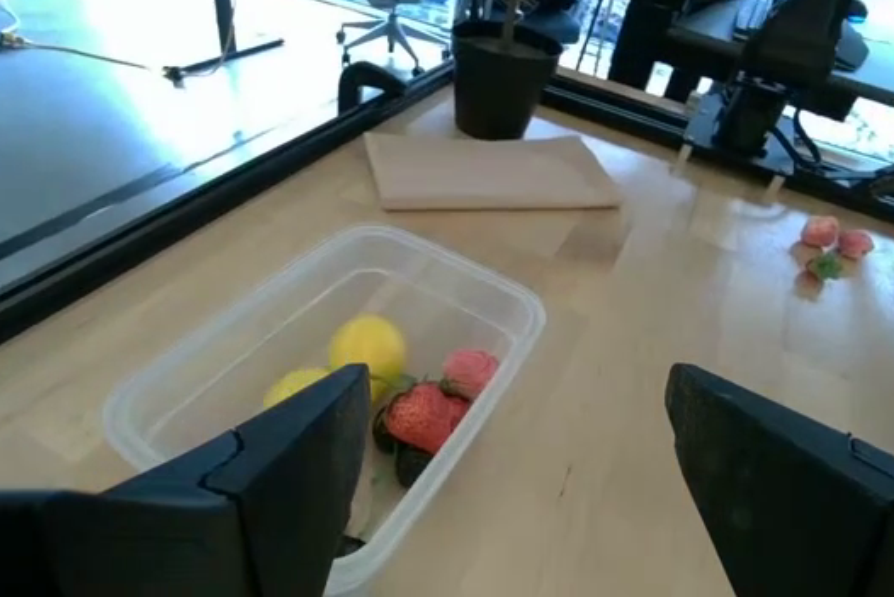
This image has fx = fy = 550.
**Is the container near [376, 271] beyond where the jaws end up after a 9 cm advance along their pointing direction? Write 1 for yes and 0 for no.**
1

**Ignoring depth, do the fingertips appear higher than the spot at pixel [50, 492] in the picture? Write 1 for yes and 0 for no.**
1

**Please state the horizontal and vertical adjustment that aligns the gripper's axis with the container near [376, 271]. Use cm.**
left by 5.7 and down by 3.7

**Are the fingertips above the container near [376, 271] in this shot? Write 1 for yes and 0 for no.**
0

